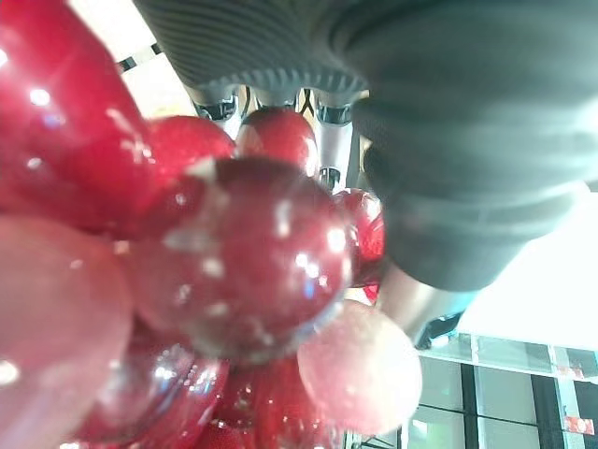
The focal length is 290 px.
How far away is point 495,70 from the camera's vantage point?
0.040 metres

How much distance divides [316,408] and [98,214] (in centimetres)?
6.4

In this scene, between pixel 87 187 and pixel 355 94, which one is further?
pixel 355 94

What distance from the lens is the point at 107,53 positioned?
5.0cm

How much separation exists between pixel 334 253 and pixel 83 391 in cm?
5.2

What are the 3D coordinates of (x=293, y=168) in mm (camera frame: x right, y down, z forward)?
(-2, -16, 65)

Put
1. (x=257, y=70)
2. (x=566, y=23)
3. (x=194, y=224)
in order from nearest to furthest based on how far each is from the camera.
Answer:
(x=566, y=23), (x=194, y=224), (x=257, y=70)

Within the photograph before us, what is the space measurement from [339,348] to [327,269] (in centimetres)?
2.1

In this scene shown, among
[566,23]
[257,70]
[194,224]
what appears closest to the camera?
[566,23]

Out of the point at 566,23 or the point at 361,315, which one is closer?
the point at 566,23

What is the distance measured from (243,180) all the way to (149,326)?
1.36 inches

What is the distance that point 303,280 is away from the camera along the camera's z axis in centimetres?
6.2

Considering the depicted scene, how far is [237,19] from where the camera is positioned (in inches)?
2.41

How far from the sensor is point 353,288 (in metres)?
0.080

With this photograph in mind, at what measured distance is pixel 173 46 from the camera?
0.245 ft

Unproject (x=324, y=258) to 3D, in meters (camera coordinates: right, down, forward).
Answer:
(0.004, 0.004, 0.064)

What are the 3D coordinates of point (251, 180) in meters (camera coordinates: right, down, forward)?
(-0.011, -0.013, 0.060)

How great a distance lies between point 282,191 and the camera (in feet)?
0.201

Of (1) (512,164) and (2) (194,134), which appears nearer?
(1) (512,164)

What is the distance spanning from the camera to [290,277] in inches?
2.37

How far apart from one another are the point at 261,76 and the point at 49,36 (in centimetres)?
4.9

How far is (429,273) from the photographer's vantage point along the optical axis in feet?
0.209
